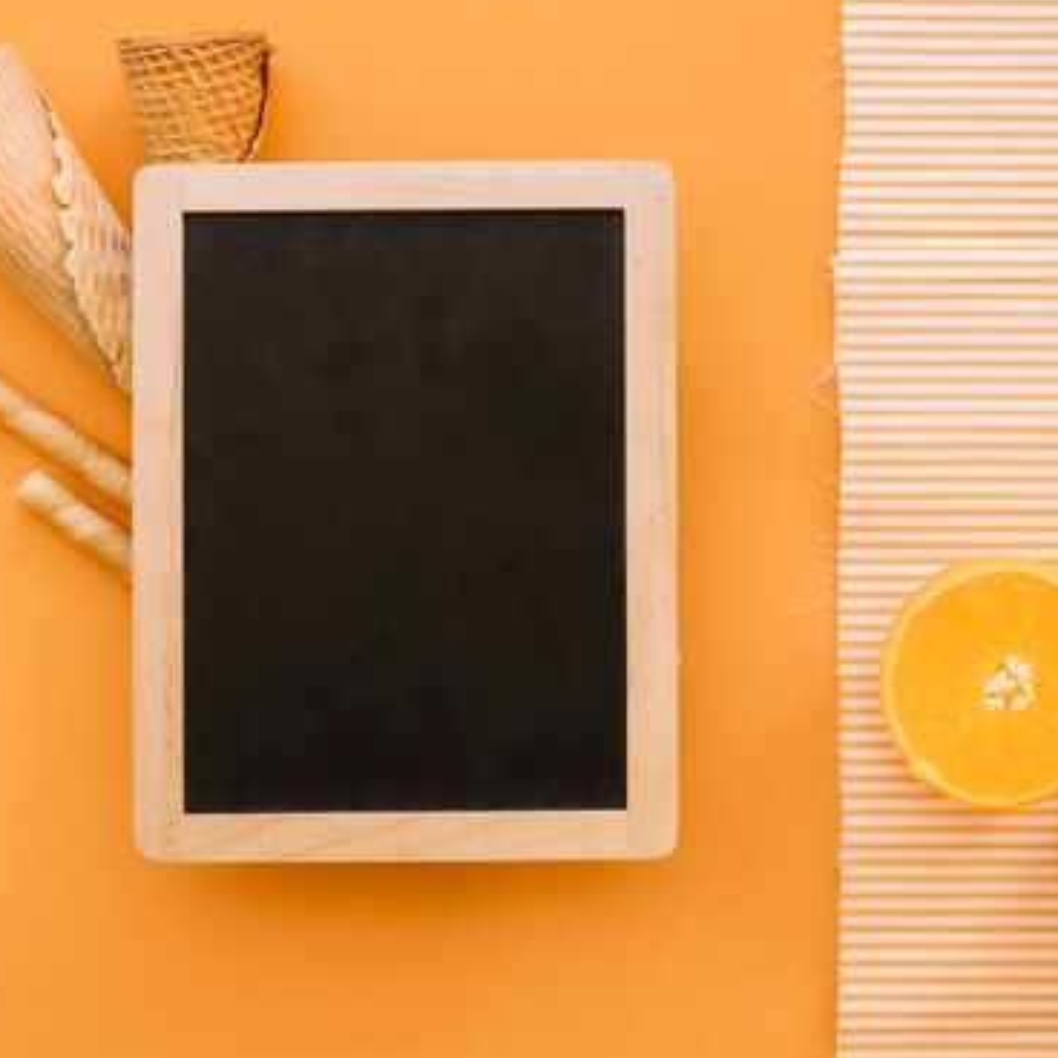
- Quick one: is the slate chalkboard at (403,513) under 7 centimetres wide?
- No
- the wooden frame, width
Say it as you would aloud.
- Fifteen centimetres
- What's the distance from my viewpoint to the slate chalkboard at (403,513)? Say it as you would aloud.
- Fifty-nine centimetres
